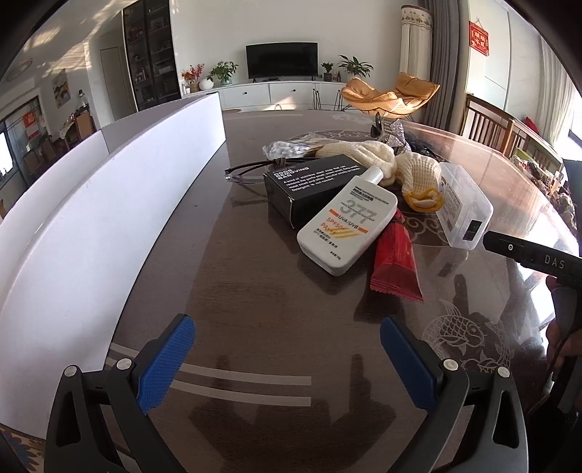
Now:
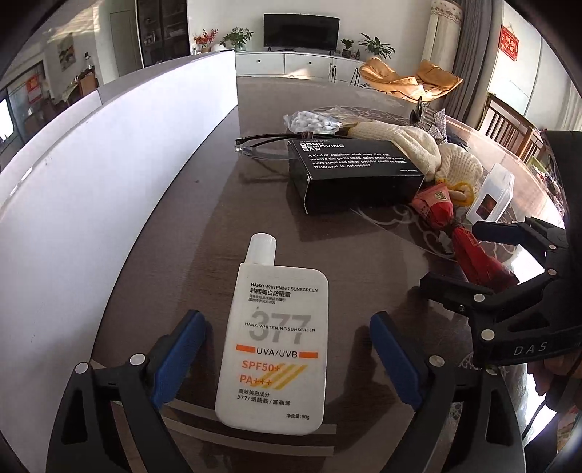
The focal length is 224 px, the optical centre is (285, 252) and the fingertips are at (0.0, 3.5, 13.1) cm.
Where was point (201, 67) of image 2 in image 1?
[190, 113]
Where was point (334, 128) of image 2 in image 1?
[303, 152]
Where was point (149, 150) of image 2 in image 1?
[152, 189]
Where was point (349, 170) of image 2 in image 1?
[319, 186]
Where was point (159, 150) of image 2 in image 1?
[161, 186]
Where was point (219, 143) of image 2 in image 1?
[214, 173]
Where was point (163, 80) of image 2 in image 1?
[159, 127]
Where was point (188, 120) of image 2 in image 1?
[184, 156]
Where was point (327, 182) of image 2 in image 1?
[304, 199]
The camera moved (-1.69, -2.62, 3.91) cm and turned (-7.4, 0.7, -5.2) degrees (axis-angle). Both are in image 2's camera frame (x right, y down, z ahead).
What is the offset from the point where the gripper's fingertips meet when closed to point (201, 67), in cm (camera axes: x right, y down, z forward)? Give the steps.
Same point in image 1: (190, 113)
Lens distortion: too large to triangulate
Estimated depth ≈ 16.1 cm
Right of the camera ≈ -8.7 cm
Down from the camera ≈ -19.1 cm
Offset = (right, down, depth) − fingertips = (-8.7, -19.1, 16.1) − (0.0, 3.5, 13.1) = (-8.7, -22.6, 3.0) cm
Would the fingertips close on that exact spot? no
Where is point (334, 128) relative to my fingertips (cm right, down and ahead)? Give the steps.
Same point in image 1: (303, 152)
Lens distortion: too large to triangulate
Estimated depth ≈ 19.6 cm
Right of the camera ≈ 4.9 cm
Down from the camera ≈ -12.3 cm
Offset = (right, down, depth) − fingertips = (4.9, -12.3, 19.6) − (0.0, 3.5, 13.1) = (4.9, -15.8, 6.5) cm
Would the fingertips close on that exact spot? no
